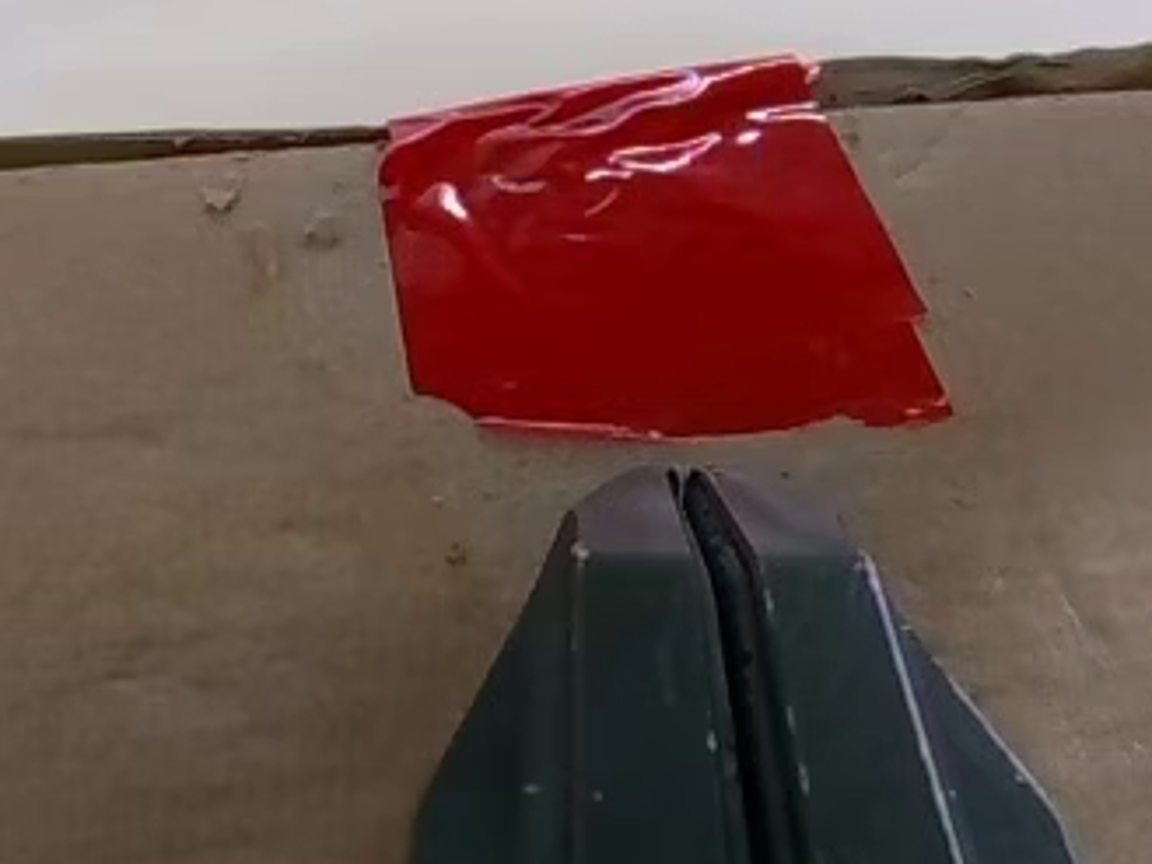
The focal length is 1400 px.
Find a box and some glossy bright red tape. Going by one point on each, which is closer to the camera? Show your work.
Box: at (120, 592), depth ≈ 10.2 cm
Glossy bright red tape: at (642, 253), depth ≈ 12.5 cm
Depths: 10.2 < 12.5
Answer: box
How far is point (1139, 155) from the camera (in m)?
0.139
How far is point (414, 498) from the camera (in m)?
0.108
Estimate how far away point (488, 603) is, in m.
0.101
